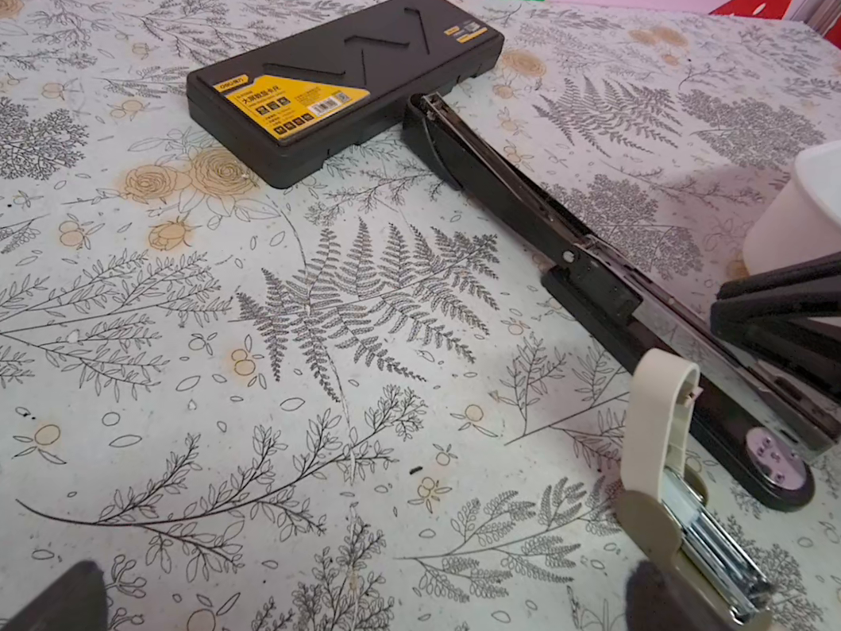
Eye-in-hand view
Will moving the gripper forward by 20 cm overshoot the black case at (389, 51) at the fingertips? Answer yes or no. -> no
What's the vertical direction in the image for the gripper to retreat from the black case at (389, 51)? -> down
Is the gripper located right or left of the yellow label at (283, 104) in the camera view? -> right
